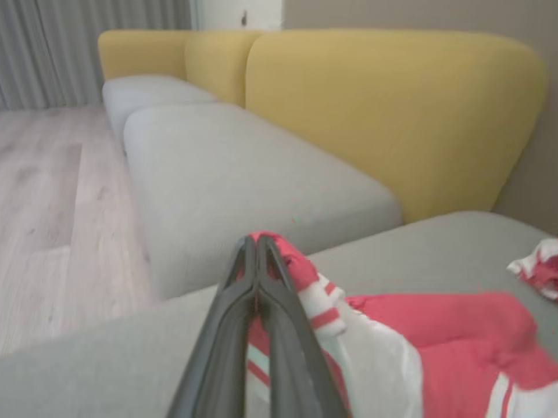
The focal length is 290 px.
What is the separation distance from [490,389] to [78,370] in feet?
1.184

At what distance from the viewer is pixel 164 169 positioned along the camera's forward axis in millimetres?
710

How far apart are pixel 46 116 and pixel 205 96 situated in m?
1.932

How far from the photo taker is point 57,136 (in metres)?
1.924

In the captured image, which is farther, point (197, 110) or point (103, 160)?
point (103, 160)

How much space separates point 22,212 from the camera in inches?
42.75

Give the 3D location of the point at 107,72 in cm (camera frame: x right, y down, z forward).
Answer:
(-141.2, -112.9, 223.8)

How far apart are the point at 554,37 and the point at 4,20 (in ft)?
12.027

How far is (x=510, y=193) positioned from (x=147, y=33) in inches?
102.95

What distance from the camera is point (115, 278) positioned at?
83.0 cm

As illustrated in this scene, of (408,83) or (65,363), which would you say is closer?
(65,363)

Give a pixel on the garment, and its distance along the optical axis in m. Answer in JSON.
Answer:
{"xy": [440, 331], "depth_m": 0.268}

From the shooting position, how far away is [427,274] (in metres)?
0.396

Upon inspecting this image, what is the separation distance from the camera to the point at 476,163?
0.680 metres

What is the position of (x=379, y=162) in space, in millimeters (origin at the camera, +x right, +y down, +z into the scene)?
(273, -126, 805)

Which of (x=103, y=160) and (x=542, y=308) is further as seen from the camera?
(x=103, y=160)

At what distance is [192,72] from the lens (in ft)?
7.094

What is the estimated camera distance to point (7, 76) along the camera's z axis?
242.0 cm
